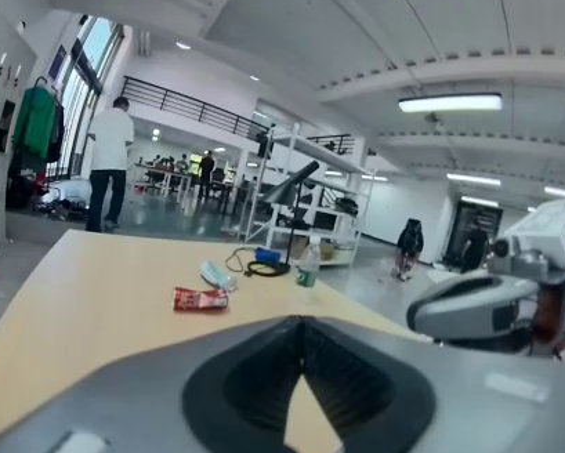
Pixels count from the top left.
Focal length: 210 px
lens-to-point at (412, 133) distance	3.23 m
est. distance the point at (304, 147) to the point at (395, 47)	1.63 m
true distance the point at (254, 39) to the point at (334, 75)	1.14 m
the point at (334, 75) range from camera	2.32 m
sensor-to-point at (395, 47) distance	1.48 m
